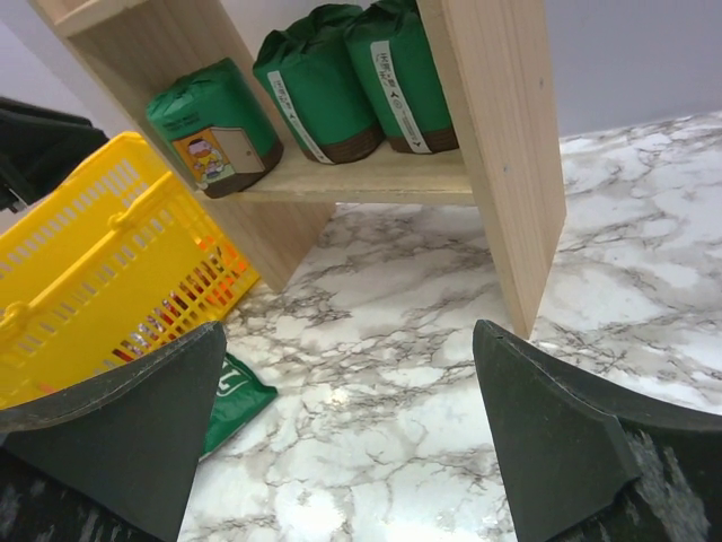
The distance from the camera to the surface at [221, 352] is 150 mm.
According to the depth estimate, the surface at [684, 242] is 487 mm from the camera.
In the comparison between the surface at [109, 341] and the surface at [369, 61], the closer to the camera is the surface at [369, 61].
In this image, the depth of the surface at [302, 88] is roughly 401 mm.
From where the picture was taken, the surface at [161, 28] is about 501 mm away.
